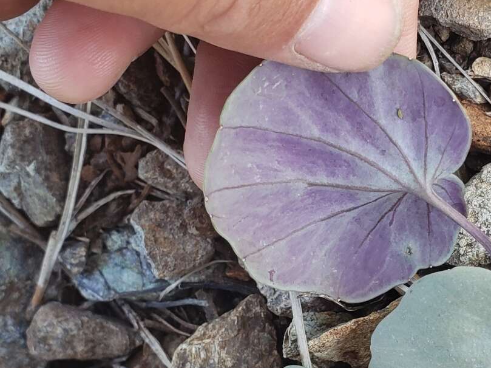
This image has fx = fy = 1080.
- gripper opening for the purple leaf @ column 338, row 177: 1.7 inches
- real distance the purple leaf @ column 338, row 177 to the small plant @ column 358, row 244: 0.5 inches
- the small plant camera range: 7.2 inches
